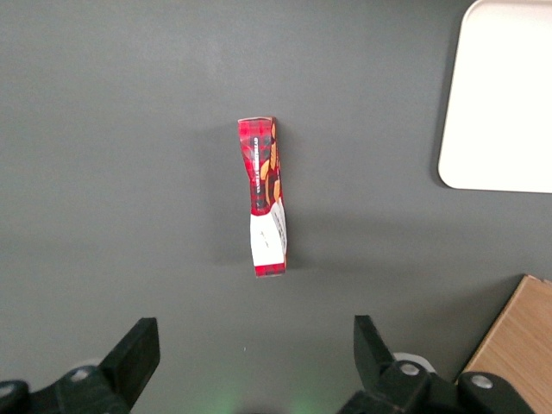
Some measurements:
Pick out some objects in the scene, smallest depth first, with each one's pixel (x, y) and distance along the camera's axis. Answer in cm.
red snack packet: [260, 152]; 41.5 cm
white tray: [498, 132]; 51.2 cm
brown wooden block: [517, 348]; 53.1 cm

